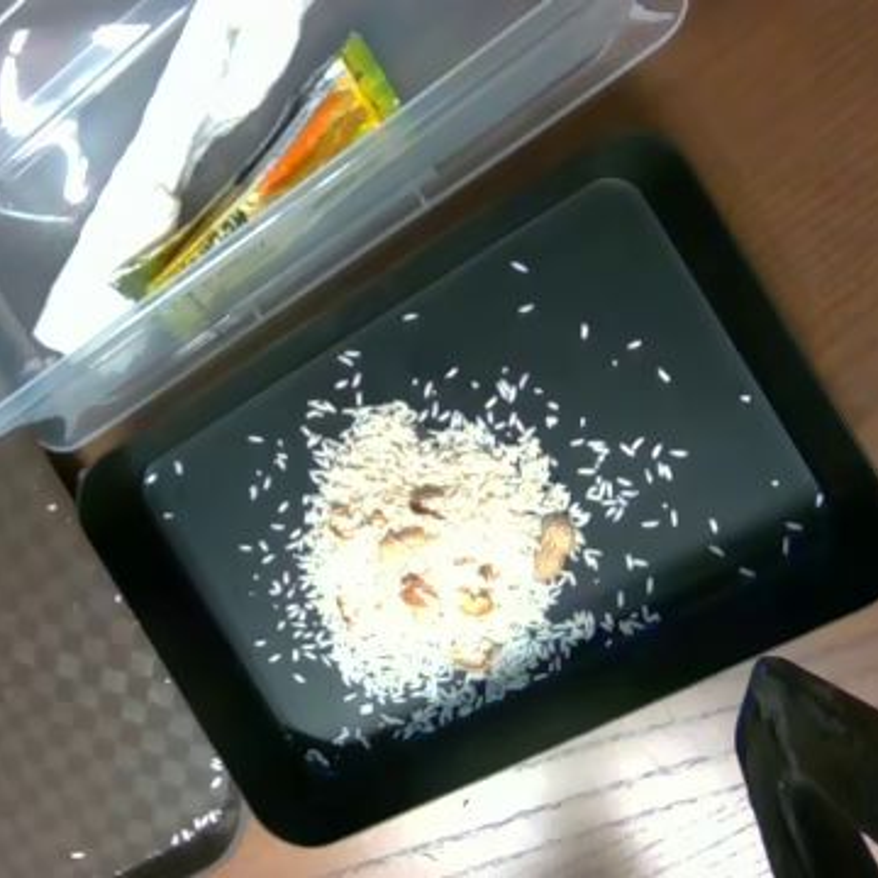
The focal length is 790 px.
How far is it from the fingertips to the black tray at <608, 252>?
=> ~25.8 centimeters
